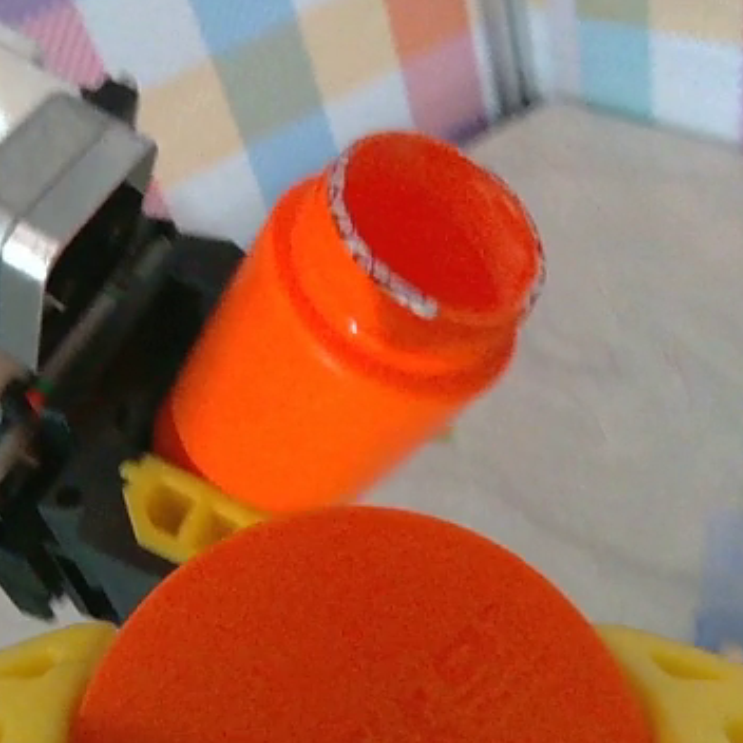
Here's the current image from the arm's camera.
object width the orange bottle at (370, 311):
5 cm.
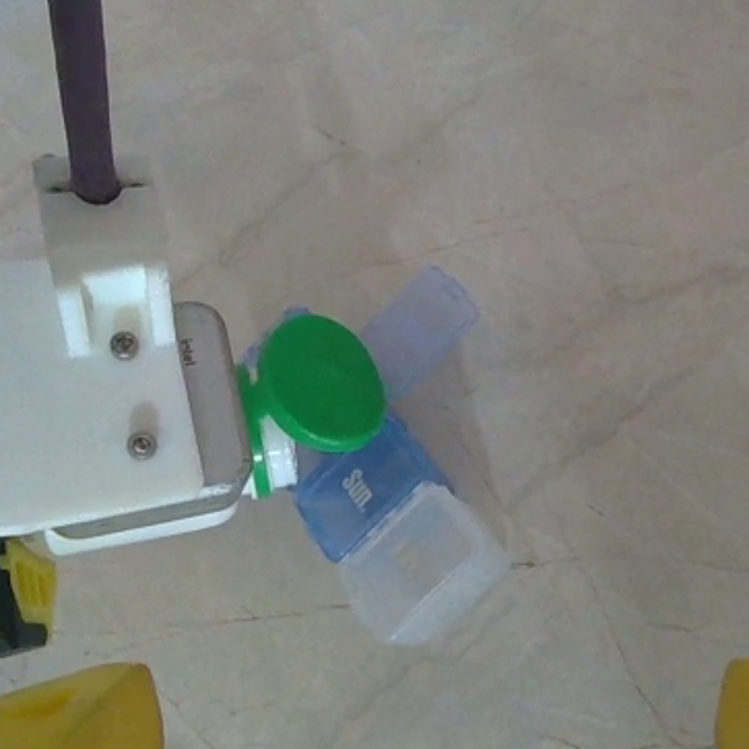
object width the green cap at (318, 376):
4 cm.
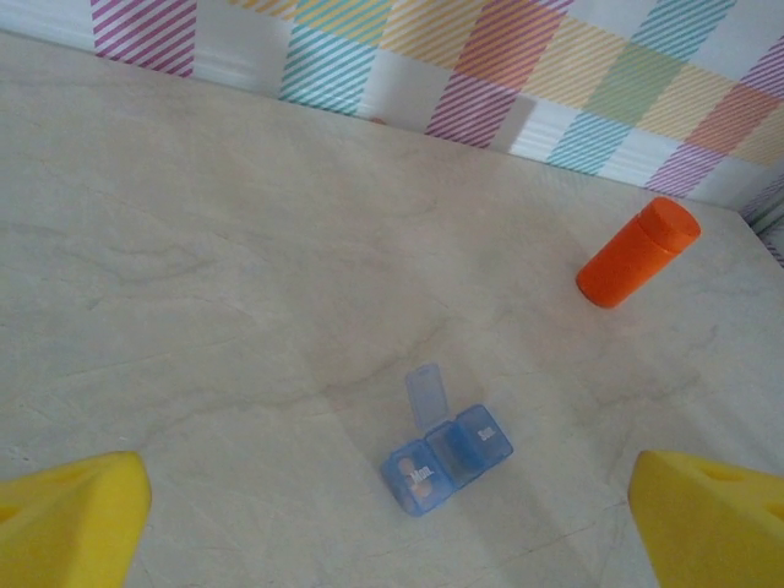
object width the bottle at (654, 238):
5 cm.
